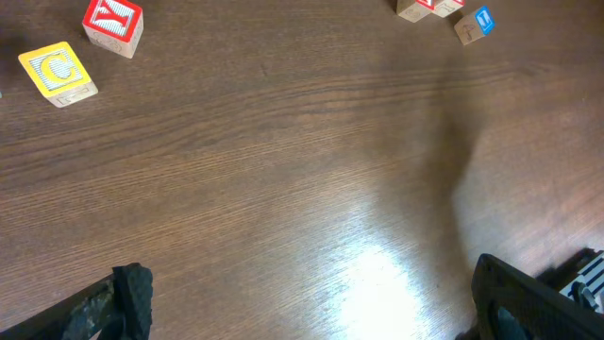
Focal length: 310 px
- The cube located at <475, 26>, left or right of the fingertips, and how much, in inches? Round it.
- 9 inches right
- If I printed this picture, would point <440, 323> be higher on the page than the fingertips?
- No
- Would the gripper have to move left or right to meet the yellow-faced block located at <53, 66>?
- Left
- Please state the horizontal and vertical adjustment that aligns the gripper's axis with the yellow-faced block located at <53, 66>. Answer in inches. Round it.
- 7 inches left; 2 inches up
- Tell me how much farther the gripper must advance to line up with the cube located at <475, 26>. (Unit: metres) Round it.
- 0.37 metres
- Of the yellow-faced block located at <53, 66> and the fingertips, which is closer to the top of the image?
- The yellow-faced block located at <53, 66>
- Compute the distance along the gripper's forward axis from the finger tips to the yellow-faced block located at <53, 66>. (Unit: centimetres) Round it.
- 14 centimetres
